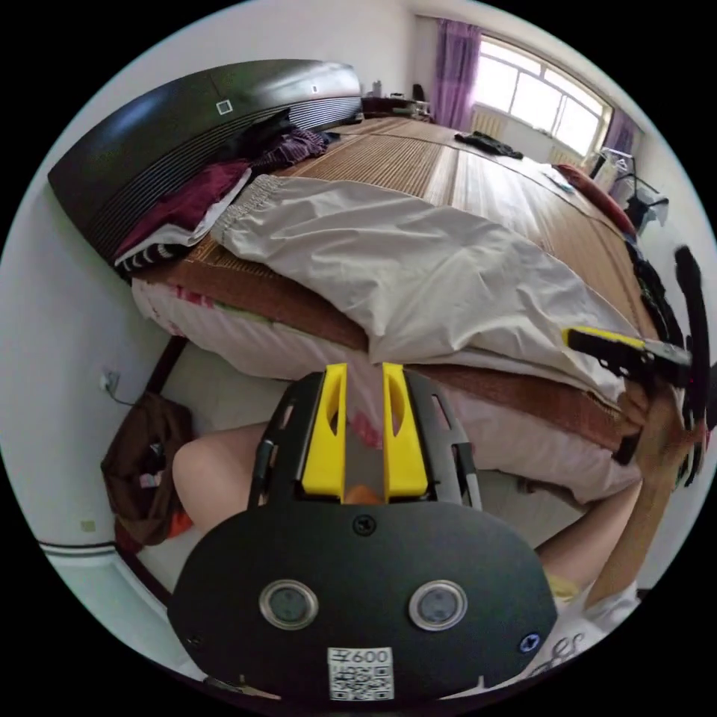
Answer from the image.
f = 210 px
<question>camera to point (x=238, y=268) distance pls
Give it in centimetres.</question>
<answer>45.4 centimetres</answer>
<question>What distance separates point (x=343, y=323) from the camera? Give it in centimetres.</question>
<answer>39.3 centimetres</answer>
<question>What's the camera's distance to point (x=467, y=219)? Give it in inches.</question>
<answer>18.1 inches</answer>
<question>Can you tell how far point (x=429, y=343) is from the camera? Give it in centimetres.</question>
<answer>34.0 centimetres</answer>
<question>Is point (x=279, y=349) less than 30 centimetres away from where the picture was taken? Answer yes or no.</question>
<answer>no</answer>
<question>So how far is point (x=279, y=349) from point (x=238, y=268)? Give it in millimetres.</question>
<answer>253 millimetres</answer>
